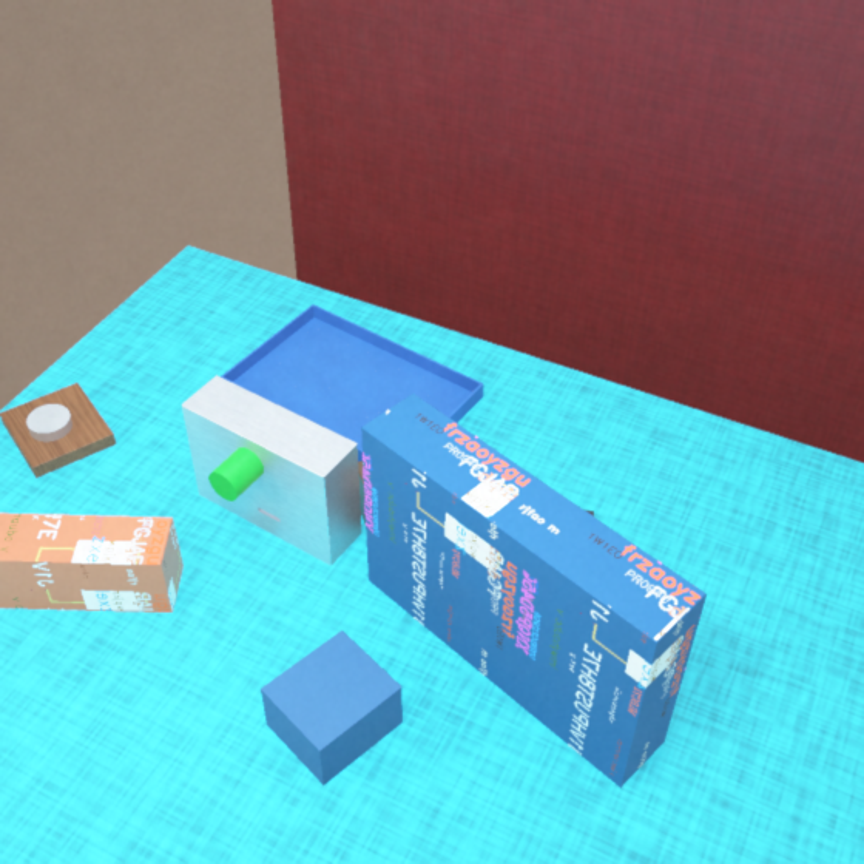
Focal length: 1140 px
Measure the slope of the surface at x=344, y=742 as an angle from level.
89°
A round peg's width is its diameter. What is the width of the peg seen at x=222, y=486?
3 centimeters
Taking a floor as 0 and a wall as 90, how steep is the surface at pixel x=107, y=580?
90°
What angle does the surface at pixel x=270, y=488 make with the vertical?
0°
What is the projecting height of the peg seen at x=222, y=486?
3 centimeters
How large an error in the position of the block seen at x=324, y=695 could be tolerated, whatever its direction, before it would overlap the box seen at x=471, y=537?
7 centimeters
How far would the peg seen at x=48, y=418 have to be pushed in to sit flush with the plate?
1 centimeter
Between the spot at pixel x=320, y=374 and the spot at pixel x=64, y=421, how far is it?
23 centimeters
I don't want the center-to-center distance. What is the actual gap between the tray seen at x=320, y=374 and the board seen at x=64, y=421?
11 centimeters
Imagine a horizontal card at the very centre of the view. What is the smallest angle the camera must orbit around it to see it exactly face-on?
46°
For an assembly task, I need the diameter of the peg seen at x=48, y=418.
4 centimeters
